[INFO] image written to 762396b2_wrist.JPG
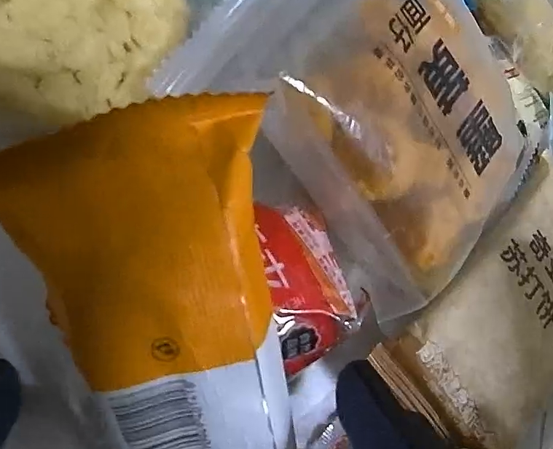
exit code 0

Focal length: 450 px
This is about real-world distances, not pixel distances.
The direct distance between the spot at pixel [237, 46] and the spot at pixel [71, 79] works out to 4.2 cm.
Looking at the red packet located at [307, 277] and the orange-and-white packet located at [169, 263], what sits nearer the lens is the orange-and-white packet.
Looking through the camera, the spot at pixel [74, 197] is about 6.5 cm away.
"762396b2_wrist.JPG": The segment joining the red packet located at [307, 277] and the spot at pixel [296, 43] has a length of 5.6 cm.
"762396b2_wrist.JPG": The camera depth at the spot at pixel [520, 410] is 12.5 cm.
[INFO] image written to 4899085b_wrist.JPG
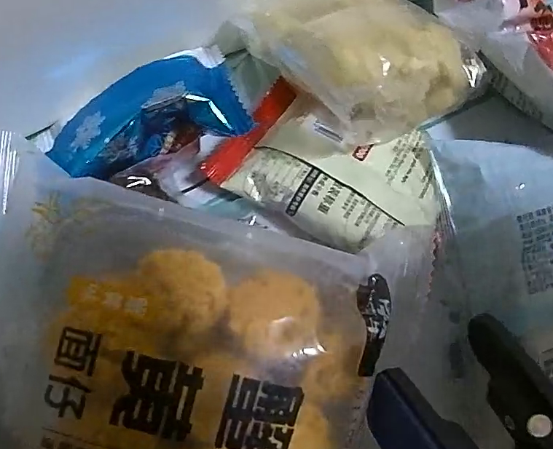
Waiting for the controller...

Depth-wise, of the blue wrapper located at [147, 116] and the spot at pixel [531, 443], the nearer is the spot at pixel [531, 443].
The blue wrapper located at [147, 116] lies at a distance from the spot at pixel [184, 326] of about 6.9 cm.
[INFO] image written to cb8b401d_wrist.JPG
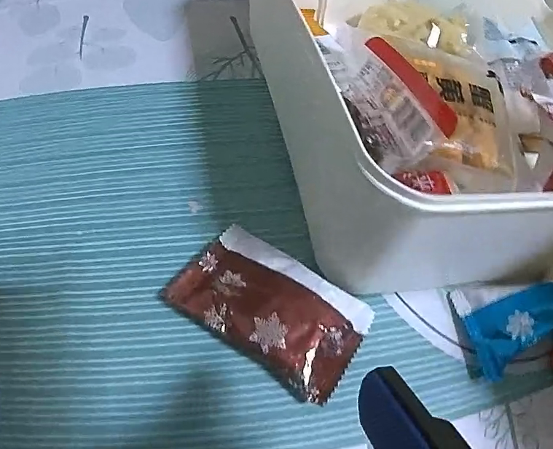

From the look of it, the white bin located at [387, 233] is 15.8 cm from the camera.
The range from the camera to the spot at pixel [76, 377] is 16.7 cm.
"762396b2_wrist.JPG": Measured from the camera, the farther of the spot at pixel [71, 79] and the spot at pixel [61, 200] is the spot at pixel [71, 79].
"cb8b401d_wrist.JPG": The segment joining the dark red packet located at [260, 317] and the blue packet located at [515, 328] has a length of 12.8 cm.
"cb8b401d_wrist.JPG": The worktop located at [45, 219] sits 20.6 cm from the camera.
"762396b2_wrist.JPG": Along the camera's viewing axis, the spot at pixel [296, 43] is 10.1 cm out.
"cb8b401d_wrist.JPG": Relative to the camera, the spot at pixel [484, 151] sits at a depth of 23.4 cm.
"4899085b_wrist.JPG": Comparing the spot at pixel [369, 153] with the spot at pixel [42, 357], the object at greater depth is the spot at pixel [369, 153].
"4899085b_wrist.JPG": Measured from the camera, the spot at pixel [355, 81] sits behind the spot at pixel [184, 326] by 4.9 cm.
